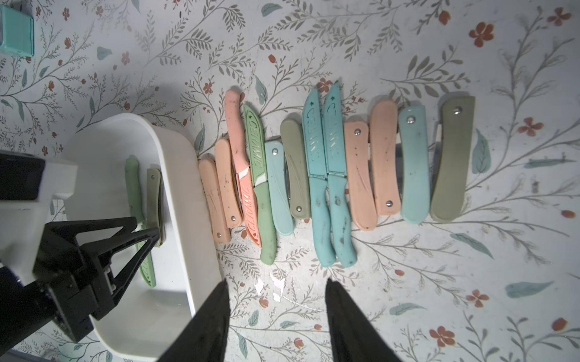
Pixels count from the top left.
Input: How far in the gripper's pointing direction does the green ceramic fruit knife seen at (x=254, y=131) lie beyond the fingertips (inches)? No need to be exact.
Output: 6 inches
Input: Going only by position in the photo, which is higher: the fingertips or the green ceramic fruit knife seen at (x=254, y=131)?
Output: the green ceramic fruit knife seen at (x=254, y=131)
